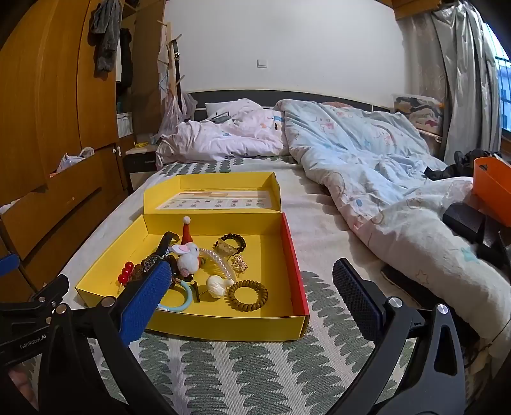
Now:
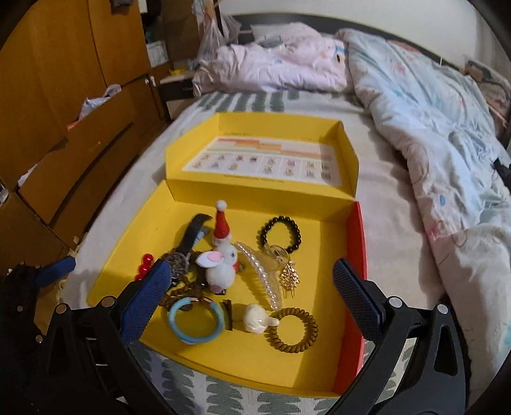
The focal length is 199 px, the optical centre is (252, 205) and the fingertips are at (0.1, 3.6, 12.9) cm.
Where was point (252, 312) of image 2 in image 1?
[214, 278]
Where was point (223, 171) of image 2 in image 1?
[186, 208]
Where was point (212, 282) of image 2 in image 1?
[182, 266]
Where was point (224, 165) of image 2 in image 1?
[186, 205]
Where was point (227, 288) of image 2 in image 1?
[193, 272]
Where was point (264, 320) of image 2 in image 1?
[223, 283]
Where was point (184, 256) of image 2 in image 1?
[160, 257]
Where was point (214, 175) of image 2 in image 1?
[179, 210]
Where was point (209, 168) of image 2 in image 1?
[175, 207]
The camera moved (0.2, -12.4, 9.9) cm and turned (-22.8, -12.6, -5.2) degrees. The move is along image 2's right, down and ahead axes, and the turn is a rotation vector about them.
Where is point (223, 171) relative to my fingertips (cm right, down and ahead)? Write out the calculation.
Match in image 1: (186, 208)
Lens distortion: small
With the camera's turn undone = (186, 208) rotated by (22.8, 12.6, 5.2) degrees = (233, 122)
Parallax in y = 122 − 171 = -49 px
Pixels from centre = 122 − 205 = -83 px
Depth = (focal length × move down − pixels from centre × move ahead) ÷ parallax = (199 × (-12.4) − (-83) × 9.9) ÷ (-49) = (-2467.6 − (-821.7)) ÷ (-49) = -1645.9 ÷ (-49) = 33.6 cm
Right of the camera = (x − centre x) × depth ÷ focal length = (223 − 252) × 33.6 ÷ 199 = -4.9 cm
Down from the camera = (y − centre y) × depth ÷ focal length = (171 − 205) × 33.6 ÷ 199 = -5.7 cm
From the fingertips = (right, down, depth) − fingertips = (-4.9, -5.7, 33.6) − (0.1, 3.6, 12.9) = (-5.0, -9.3, 20.7) cm
Between the fingers? no
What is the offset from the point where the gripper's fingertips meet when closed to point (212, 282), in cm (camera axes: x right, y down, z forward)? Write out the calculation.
Match in image 1: (182, 266)
Lens distortion: small
With the camera's turn undone = (182, 266) rotated by (22.8, 12.6, 5.2) degrees = (229, 180)
Parallax in y = 180 − 282 = -102 px
Pixels from centre = 180 − 205 = -25 px
Depth = (focal length × move down − pixels from centre × move ahead) ÷ parallax = (199 × (-12.4) − (-25) × 9.9) ÷ (-102) = (-2467.6 − (-247.5)) ÷ (-102) = -2220.1 ÷ (-102) = 21.8 cm
Right of the camera ≈ -4.7 cm
Down from the camera ≈ 9.1 cm
From the fingertips = (right, down, depth) − fingertips = (-4.7, 9.1, 21.8) − (0.1, 3.6, 12.9) = (-4.8, 5.5, 8.9) cm
Between the fingers? no
